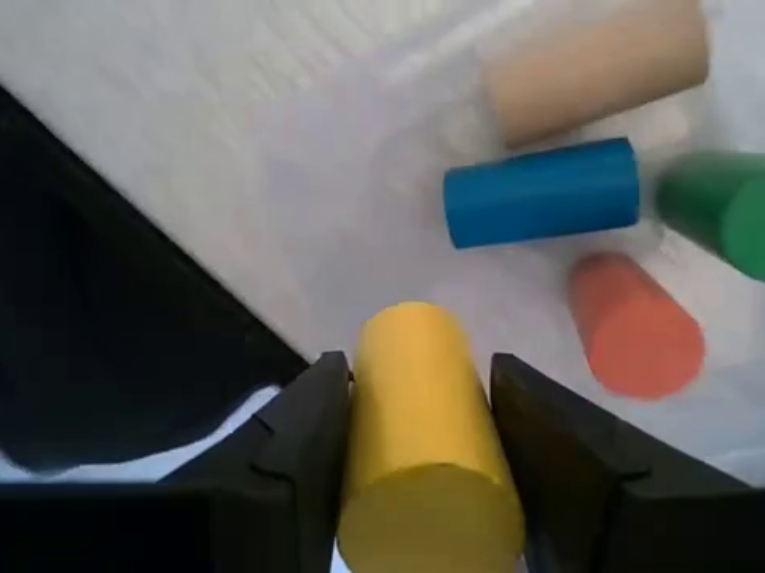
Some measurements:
the blue block at (561, 191) span: 0.060 m
the blue block at (561, 191) grip opening: 0.027 m
the yellow cylinder at (431, 514) depth from viewpoint: 0.080 m
the tan cylinder at (615, 64) z distance from camera: 0.152 m
